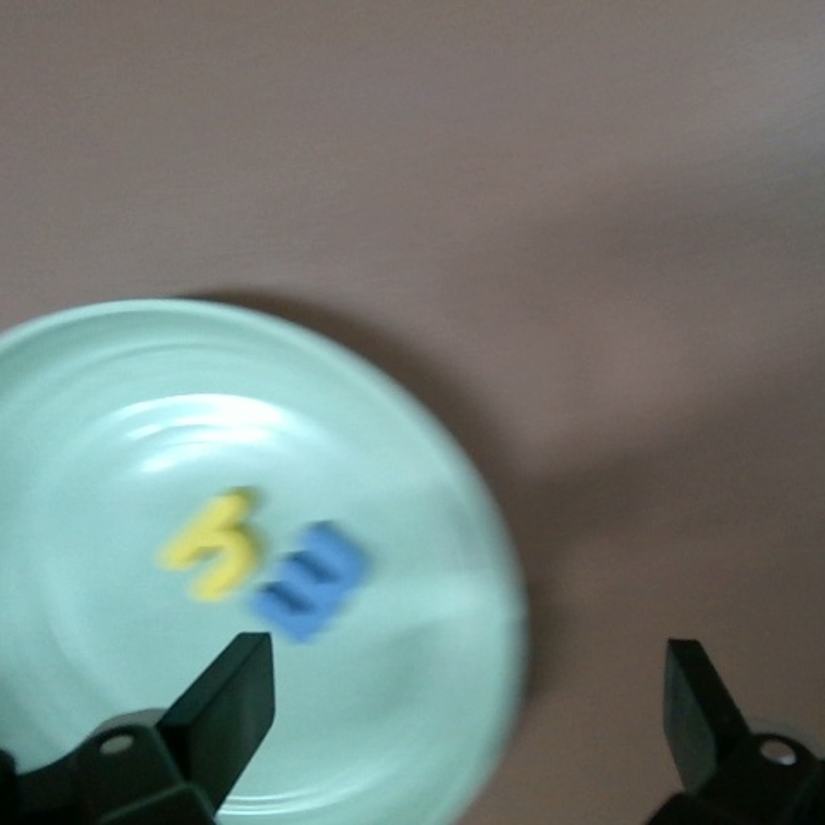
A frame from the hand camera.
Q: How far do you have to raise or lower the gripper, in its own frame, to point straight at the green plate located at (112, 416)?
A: Up: 5.9 cm
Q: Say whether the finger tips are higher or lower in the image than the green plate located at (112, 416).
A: Lower
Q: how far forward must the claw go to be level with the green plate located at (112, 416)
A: 5.0 cm
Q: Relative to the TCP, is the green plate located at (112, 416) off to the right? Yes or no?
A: No
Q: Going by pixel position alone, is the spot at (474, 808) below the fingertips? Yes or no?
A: Yes
